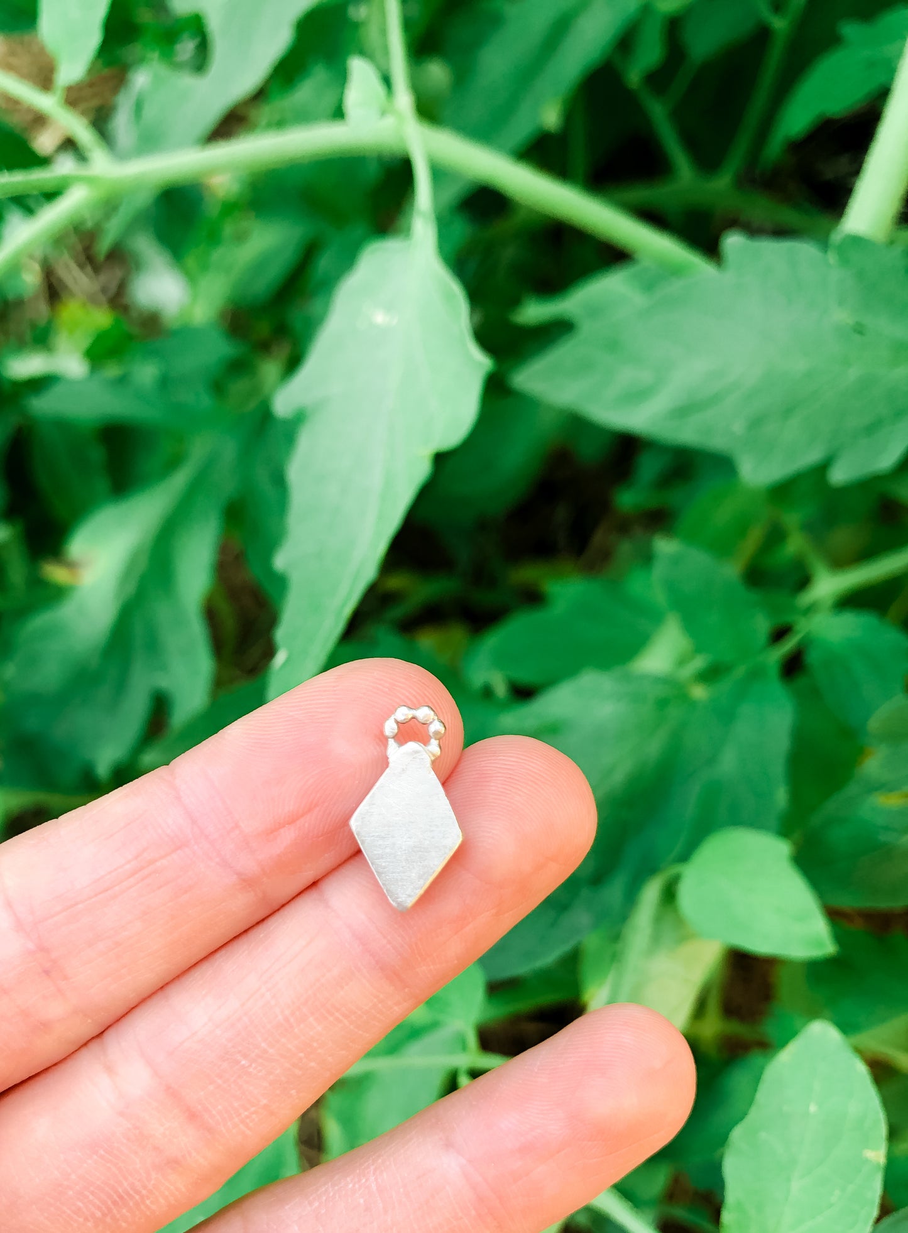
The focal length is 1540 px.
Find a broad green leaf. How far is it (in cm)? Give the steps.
Position in the image: (368, 434)
Opposite edges: (283, 689), (427, 238)
Apparent size = √((427 − 283)² + (689 − 238)²) = 473 px
Physical size ≈ 5.5 cm
Distance from the camera = focal length × physical size / apparent size = 1540 × 5.5 / 473 = 17.9 cm
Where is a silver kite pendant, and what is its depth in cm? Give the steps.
Position in the image: (407, 815)
Opposite edges: (403, 911), (412, 706)
Apparent size = √((412 − 403)² + (911 − 706)²) = 205 px
Physical size ≈ 2.2 cm
Distance from the camera = focal length × physical size / apparent size = 1540 × 2.2 / 205 = 16.5 cm
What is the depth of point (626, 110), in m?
0.265
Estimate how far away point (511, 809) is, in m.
0.167
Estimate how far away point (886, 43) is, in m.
0.193
